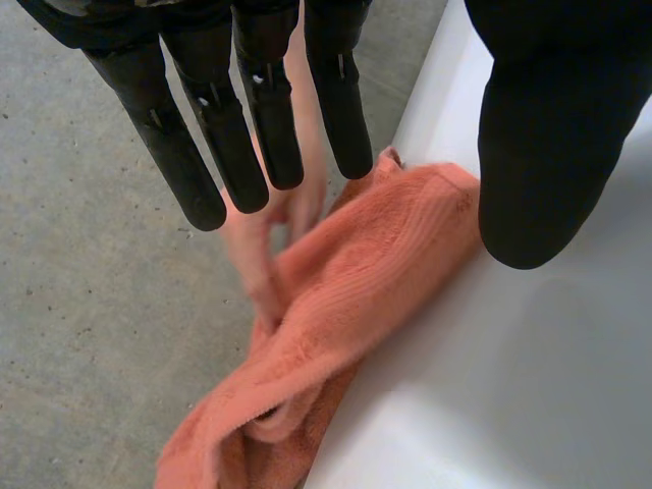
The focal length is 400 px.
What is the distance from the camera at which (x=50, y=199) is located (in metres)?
0.391

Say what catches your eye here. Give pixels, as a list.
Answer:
- towel (346, 307)

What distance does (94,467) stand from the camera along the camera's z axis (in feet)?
1.165

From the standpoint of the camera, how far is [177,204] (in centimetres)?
42.0

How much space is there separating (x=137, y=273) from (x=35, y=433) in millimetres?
161

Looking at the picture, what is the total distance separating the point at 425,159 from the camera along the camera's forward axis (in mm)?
298

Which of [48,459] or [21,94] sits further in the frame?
[21,94]

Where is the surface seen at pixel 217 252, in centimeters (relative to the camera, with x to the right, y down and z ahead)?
(-11.5, 0.4, 41.9)

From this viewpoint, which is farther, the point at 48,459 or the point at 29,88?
the point at 29,88

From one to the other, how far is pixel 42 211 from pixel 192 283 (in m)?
0.160

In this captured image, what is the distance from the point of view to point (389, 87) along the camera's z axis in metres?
0.515

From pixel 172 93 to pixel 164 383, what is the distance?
1.020ft

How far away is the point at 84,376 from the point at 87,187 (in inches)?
7.24

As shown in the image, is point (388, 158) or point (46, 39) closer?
point (388, 158)

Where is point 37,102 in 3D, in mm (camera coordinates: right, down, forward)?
(-298, -150, 407)

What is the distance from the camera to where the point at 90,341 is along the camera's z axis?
37.4cm

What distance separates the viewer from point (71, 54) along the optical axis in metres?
0.426

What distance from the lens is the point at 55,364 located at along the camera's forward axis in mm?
364
